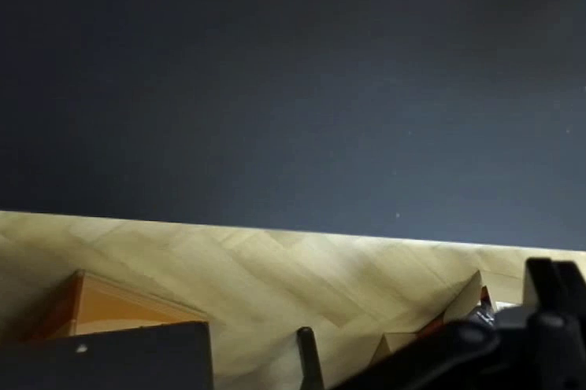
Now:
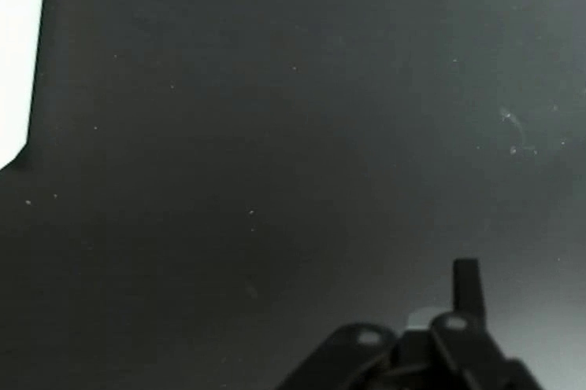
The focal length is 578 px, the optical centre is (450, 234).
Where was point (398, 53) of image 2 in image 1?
out of view
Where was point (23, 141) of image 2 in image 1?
out of view
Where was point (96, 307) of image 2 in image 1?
out of view
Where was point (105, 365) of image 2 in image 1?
out of view
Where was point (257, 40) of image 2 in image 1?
out of view
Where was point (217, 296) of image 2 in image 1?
out of view
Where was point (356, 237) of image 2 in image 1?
out of view
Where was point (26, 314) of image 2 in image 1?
out of view
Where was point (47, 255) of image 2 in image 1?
out of view
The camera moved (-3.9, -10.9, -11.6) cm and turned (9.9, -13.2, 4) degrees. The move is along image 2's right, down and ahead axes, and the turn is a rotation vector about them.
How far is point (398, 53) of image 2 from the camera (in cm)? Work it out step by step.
In image 1: out of view, so can't triangulate
Depth: about 32.0 cm
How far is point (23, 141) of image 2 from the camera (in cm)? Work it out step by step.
In image 1: out of view, so can't triangulate
Depth: about 29.5 cm
